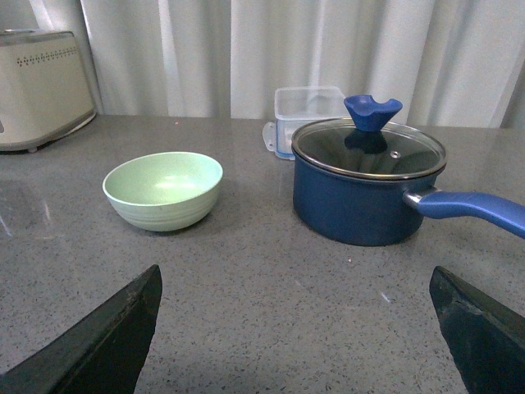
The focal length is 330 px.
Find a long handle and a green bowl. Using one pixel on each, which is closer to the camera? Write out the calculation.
Long handle: at (436, 204), depth ~ 28.2 cm
Green bowl: at (161, 192), depth ~ 42.9 cm
Depths: 28.2 < 42.9
Closer: long handle
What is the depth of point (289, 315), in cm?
27.3
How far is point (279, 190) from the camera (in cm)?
45.7
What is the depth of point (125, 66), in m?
0.708
